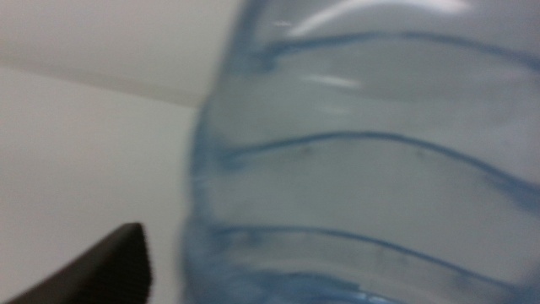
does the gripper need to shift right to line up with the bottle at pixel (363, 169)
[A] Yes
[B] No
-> [A] Yes
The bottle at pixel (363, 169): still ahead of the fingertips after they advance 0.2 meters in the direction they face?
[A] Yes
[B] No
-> [B] No
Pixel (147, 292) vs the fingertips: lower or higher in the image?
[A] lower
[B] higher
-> [A] lower
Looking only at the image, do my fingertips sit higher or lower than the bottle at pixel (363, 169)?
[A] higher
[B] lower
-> [B] lower
